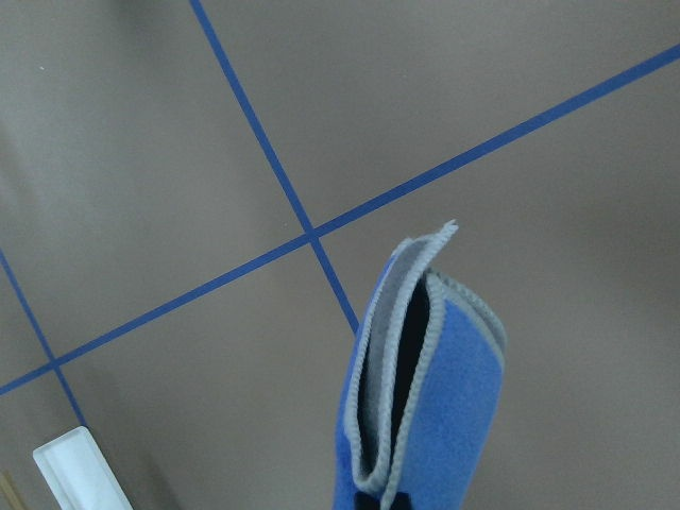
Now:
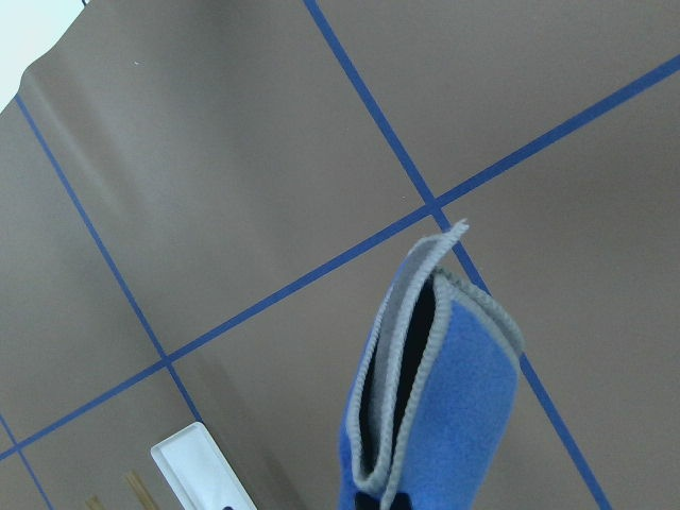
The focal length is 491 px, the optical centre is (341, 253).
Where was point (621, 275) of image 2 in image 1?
hidden
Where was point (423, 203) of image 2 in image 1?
[303, 232]
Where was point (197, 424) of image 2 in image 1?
[81, 428]
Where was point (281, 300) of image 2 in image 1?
[169, 311]
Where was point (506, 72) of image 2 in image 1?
[379, 121]
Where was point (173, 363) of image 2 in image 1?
[61, 367]
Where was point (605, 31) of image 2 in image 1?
[462, 96]
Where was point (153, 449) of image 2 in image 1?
[36, 452]
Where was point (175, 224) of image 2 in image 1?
[71, 229]
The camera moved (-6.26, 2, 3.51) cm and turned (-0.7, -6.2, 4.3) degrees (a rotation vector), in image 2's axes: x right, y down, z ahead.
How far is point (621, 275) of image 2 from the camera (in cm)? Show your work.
Match in image 1: hidden, so can't triangulate
Estimated depth: about 40.5 cm
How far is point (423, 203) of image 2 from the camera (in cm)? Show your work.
Match in image 1: (303, 232)
Lens distortion: small
Corrected for the turn = (303, 232) rotated by (0.7, 6.2, -4.3) degrees = (354, 227)
Parallax in x = 354 - 423 = -69 px
Pixels from centre = 354 - 341 = 13 px
Depth = (focal length * move right - pixels from centre * move ahead) / parallax = (491 * (-6.26) - 13 * 3.51) / (-69) = (-3073.66 - 45.63) / (-69) = -3119.29 / (-69) = 45.2 cm
